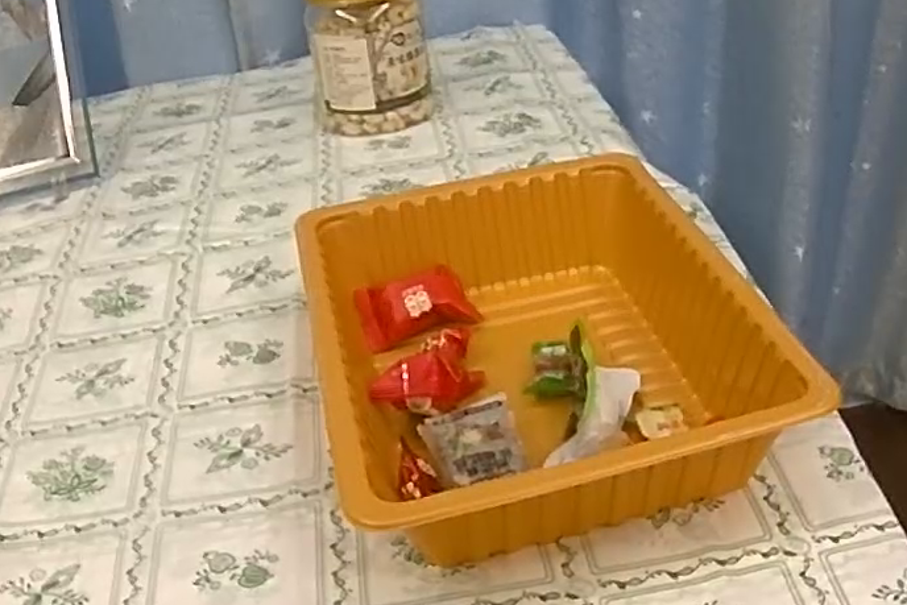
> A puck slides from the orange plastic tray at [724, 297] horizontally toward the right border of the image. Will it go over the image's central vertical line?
no
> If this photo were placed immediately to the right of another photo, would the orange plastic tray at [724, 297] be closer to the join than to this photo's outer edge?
no
